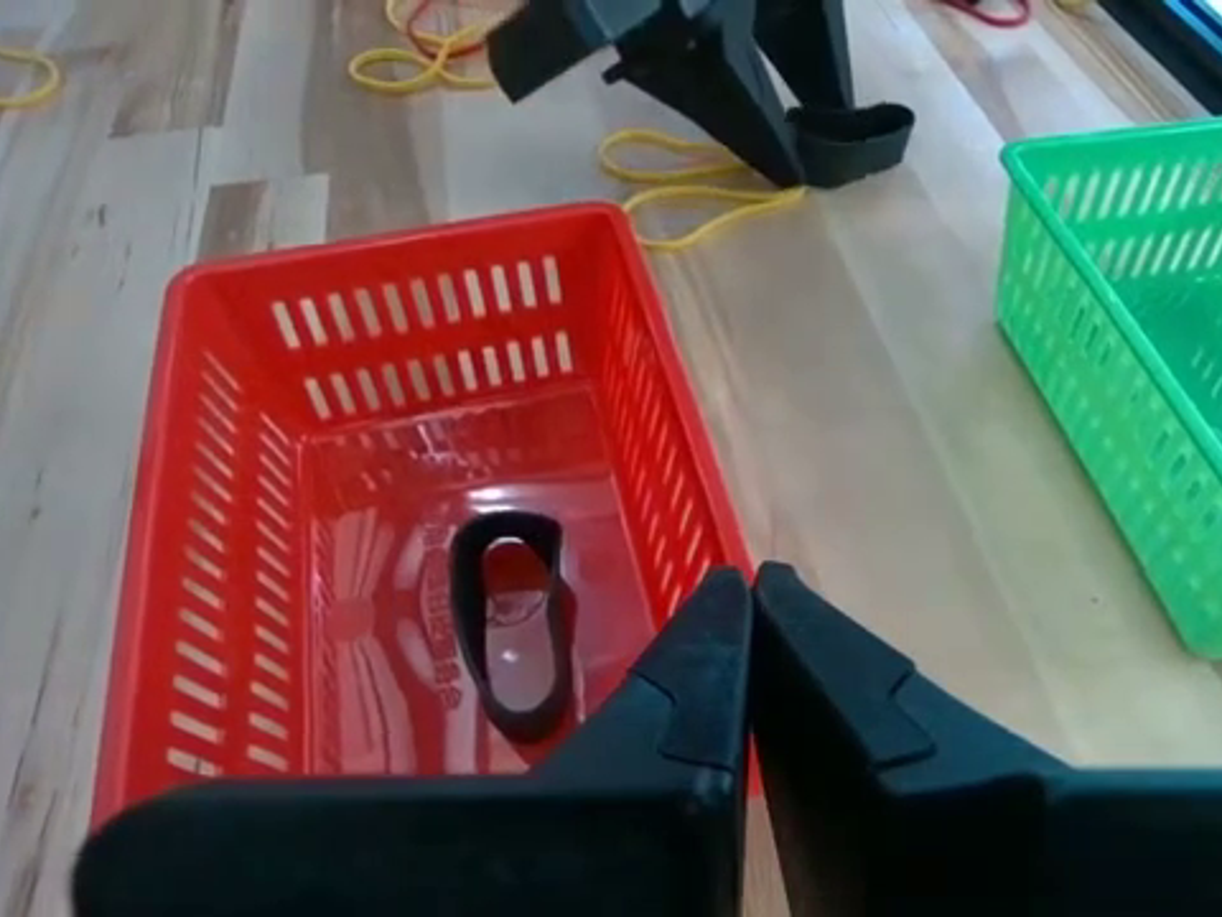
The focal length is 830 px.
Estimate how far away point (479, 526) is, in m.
0.209
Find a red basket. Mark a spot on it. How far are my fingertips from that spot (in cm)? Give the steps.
Where the fingertips would meet: at (757, 600), depth ≈ 10.9 cm
Red basket: at (230, 459), depth ≈ 19.7 cm
Ahead = object depth − fingertip depth = 19.7 − 10.9 = 8.8 cm
Right of the fingertips ≈ -11.7 cm
Down from the fingertips ≈ -1.8 cm
Straight-line distance = √(ahead² + right² + down²) = √(8.8² + (-11.7)² + (-1.8)²) = 14.8 cm
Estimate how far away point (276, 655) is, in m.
0.192
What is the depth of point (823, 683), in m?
0.071
